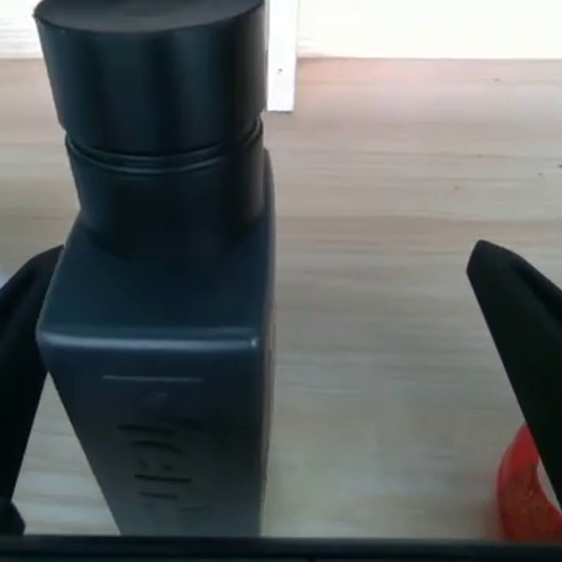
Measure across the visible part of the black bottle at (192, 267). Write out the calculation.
Physical span ≈ 3.2 cm
Edges: (58, 268), (272, 267)
Span in the image = √((272 - 58)² + (268 - 267)²) = 214 px
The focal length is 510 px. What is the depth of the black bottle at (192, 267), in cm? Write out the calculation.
Distance = focal length · physical span / span in the image = 510 · 3.2 / 214 = 7.6 cm
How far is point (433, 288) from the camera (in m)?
0.209
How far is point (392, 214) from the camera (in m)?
0.245
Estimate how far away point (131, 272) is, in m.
0.075
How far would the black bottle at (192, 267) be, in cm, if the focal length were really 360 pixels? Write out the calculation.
Distance = focal length · physical span / span in the image = 360 · 3.2 / 214 = 5.4 cm
